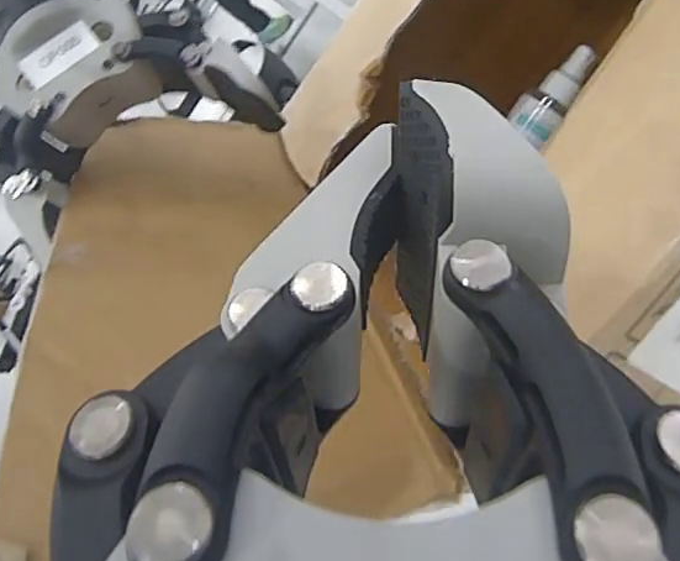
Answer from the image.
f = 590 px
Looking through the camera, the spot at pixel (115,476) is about 0.071 m away.
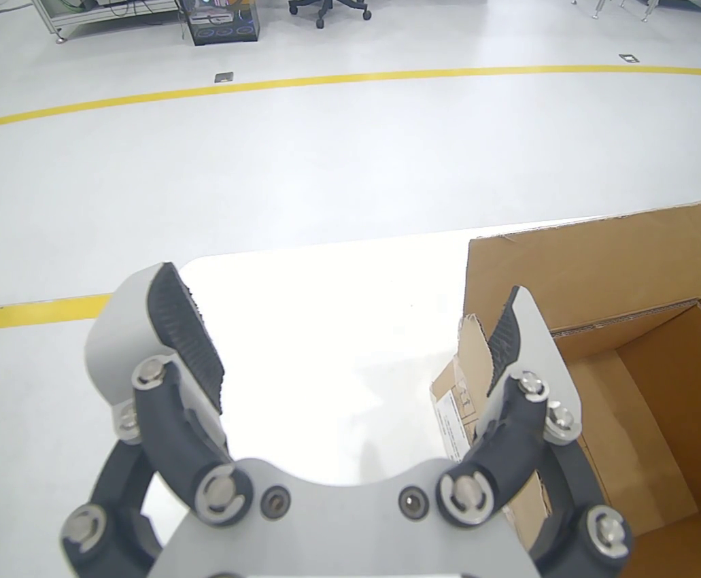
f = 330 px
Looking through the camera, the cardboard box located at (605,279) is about 0.306 m away.
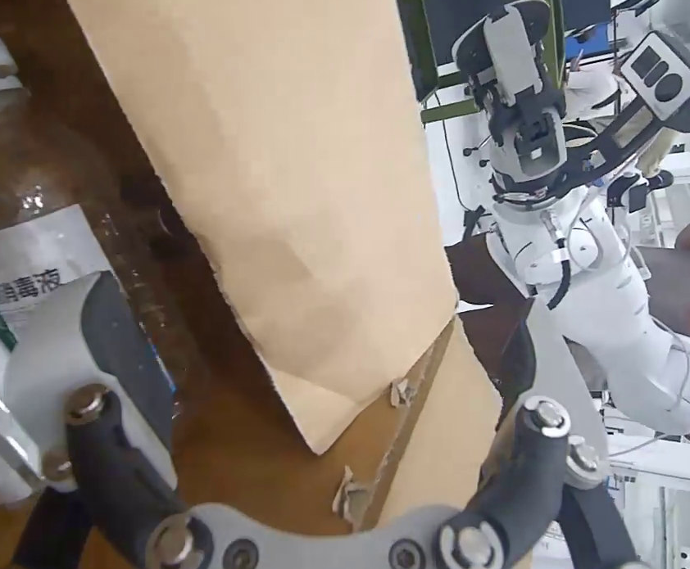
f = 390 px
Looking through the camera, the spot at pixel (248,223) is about 0.129 m away.
